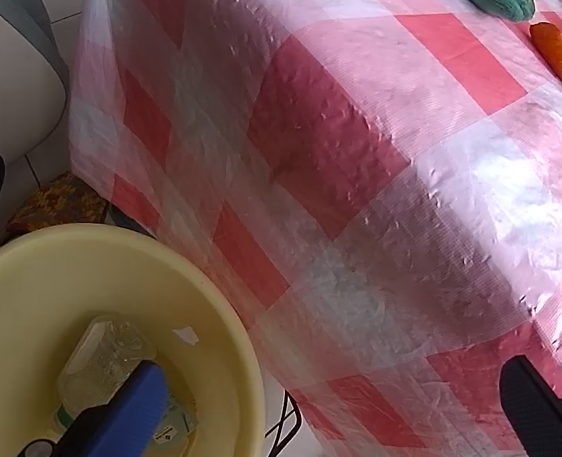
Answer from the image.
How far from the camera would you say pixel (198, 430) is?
37.9 cm.
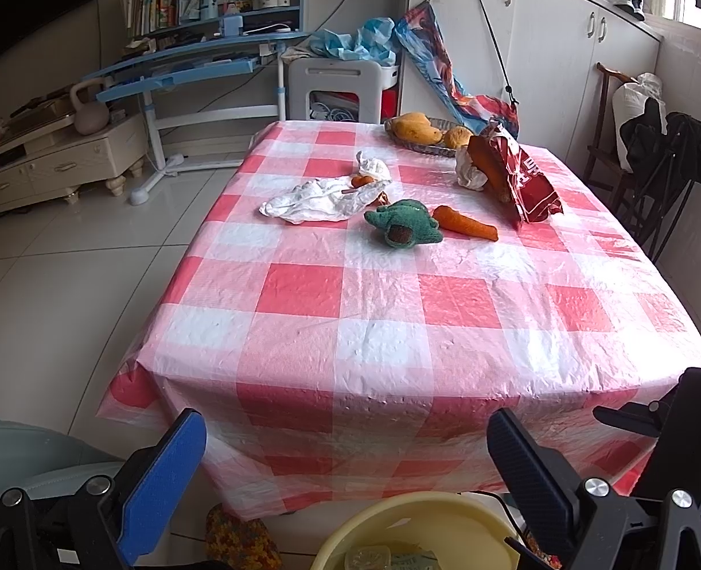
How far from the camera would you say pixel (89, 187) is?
136.0 cm.
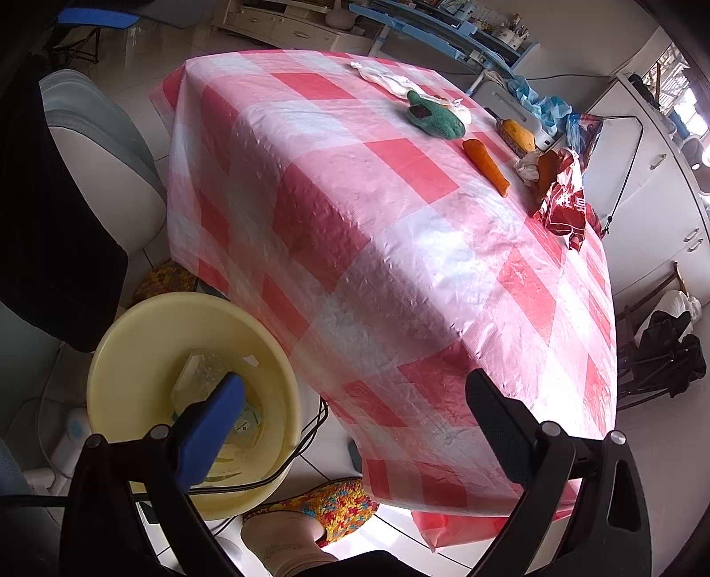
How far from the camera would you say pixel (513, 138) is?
31.3 cm.
